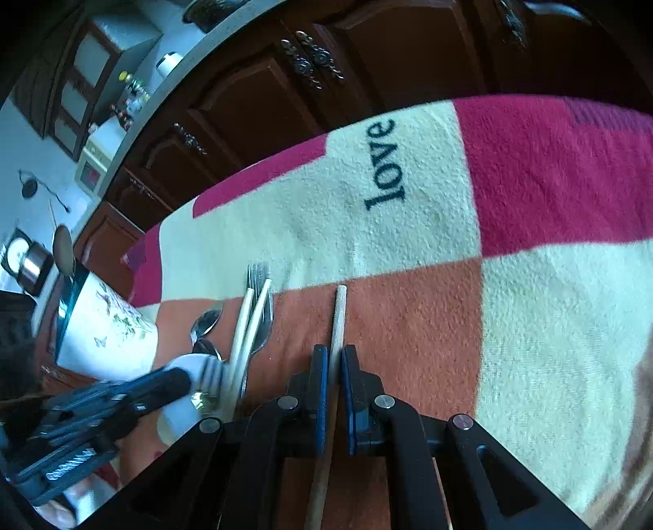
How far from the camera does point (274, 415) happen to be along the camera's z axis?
71mm

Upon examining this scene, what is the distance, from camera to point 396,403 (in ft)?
0.25

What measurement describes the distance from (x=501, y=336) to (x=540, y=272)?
1.46 inches

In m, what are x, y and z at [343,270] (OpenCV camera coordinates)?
(0.009, -0.011, 0.148)

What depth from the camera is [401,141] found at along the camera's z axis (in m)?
0.12

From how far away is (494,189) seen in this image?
0.327 ft

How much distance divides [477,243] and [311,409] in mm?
104

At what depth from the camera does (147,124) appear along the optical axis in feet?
1.58

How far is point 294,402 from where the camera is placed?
78mm

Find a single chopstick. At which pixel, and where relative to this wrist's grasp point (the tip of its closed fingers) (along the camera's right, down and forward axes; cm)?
[339, 310], offset (0.5, -2.6, 0.7)

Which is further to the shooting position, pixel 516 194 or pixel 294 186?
pixel 294 186

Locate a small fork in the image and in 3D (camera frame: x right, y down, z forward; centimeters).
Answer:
[210,375], at (-7.5, 5.5, 14.1)

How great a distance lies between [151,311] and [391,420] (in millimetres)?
343

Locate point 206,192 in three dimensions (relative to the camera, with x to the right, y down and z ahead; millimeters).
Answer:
(-123, -98, 218)

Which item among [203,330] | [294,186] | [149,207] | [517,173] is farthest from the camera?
[149,207]

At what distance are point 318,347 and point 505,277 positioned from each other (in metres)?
0.10

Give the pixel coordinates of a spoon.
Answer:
(63, 248)

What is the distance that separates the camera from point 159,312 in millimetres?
268

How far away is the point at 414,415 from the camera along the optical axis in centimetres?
7.0

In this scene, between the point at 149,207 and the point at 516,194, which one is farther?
the point at 149,207
